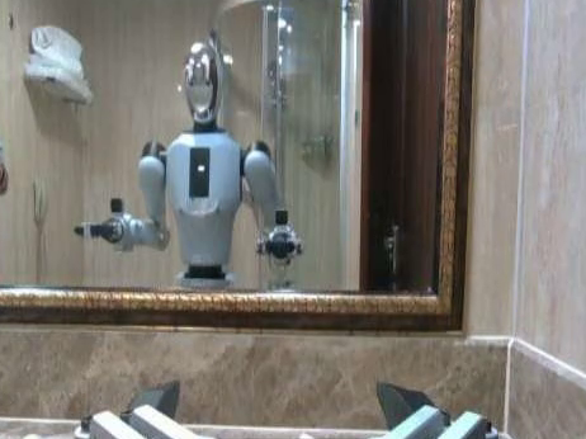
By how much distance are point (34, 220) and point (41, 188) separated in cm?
15.2

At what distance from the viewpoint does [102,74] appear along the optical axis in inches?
108.27

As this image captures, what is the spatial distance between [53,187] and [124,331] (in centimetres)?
213.5

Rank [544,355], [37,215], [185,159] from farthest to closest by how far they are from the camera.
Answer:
1. [37,215]
2. [185,159]
3. [544,355]

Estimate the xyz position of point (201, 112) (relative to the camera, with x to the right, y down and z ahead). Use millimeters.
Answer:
(-332, -285, 1465)

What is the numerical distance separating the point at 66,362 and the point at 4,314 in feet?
0.412

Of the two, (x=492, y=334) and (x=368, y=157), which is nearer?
(x=492, y=334)

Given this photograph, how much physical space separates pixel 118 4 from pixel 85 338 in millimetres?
2577

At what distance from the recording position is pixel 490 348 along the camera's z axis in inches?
27.56

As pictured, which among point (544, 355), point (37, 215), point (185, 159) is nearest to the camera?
point (544, 355)

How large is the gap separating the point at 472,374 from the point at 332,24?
1.912m

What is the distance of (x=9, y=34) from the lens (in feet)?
6.665

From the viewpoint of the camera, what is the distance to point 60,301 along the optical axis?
659mm

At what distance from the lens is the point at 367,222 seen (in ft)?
5.596

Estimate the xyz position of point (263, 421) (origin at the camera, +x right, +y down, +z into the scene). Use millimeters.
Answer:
(-53, 262, 691)

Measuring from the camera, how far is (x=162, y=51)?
9.122ft

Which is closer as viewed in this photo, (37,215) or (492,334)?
(492,334)

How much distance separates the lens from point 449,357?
2.299 feet

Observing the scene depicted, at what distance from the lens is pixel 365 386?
0.695 m

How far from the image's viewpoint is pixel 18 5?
6.898 ft

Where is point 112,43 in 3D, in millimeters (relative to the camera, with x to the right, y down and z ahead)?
(-1237, -897, 2766)

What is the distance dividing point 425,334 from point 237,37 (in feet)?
7.174

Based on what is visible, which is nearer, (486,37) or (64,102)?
(486,37)
